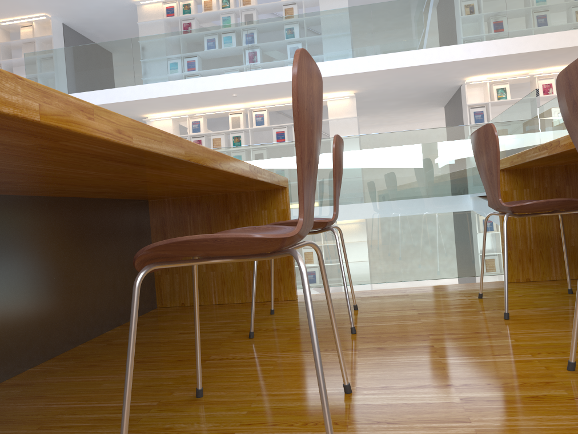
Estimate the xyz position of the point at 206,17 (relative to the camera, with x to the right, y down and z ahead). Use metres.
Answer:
(-1.44, -3.49, 8.86)

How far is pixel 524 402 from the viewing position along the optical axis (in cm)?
105

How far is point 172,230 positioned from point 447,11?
19.9 feet

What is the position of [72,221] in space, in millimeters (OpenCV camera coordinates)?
(-820, 17, 1914)

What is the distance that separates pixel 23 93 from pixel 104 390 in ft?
3.24

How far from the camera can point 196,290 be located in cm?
118

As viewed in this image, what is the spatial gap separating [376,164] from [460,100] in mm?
6774

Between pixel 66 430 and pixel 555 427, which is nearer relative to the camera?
pixel 555 427

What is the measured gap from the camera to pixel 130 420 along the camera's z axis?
1117mm

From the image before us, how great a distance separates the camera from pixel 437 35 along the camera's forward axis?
7.09m

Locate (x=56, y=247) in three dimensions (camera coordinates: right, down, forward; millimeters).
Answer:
(-829, 108, 1807)

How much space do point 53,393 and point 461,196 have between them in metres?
2.01

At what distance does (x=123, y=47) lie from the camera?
7.80m

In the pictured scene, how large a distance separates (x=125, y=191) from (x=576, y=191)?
206 centimetres

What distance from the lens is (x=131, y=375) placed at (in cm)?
85

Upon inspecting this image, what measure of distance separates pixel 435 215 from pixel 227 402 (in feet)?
5.60

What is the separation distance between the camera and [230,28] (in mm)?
7537

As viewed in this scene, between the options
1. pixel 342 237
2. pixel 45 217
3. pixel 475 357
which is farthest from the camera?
pixel 342 237

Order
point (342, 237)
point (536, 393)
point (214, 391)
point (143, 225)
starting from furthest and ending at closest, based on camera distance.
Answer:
point (143, 225)
point (342, 237)
point (214, 391)
point (536, 393)

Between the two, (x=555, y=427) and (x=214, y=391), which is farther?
(x=214, y=391)

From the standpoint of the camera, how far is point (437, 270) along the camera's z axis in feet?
8.44

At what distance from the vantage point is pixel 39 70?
8.02 meters
